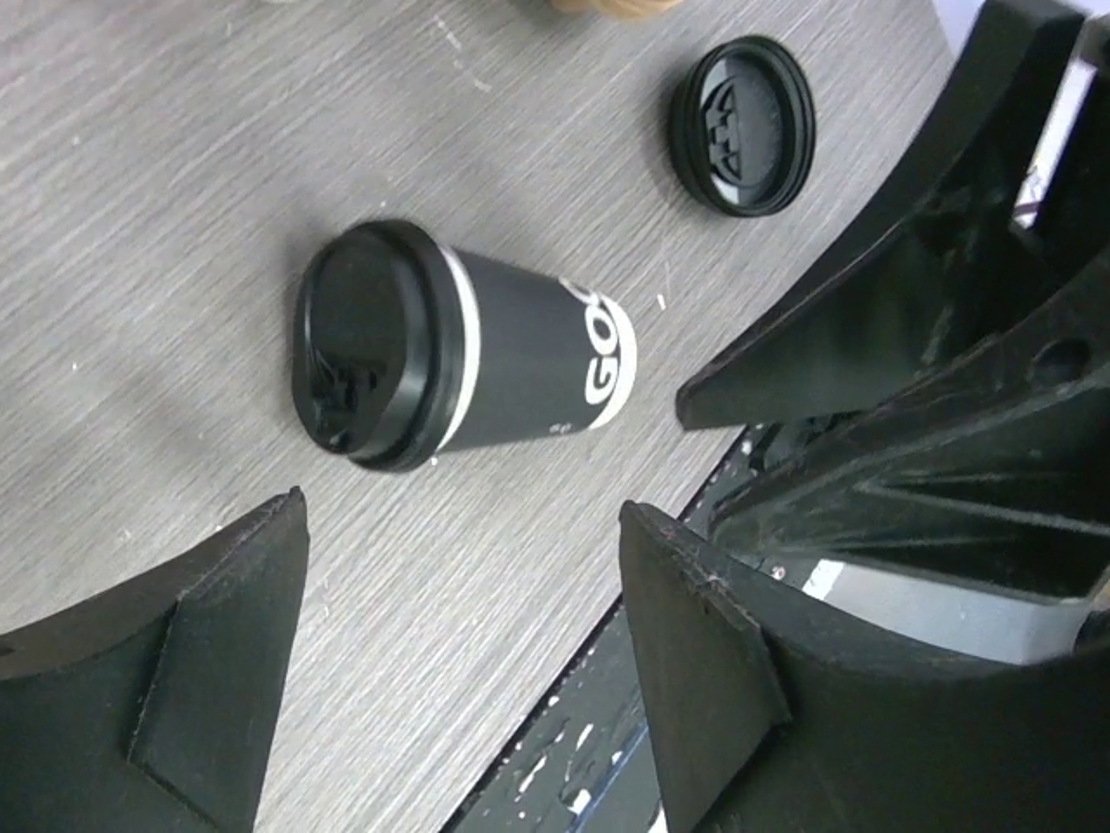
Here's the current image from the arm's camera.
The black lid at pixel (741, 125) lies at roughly 40 cm from the camera.
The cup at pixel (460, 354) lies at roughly 24 cm from the camera.
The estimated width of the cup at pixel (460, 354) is 8 cm.
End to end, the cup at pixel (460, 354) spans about 13 cm.
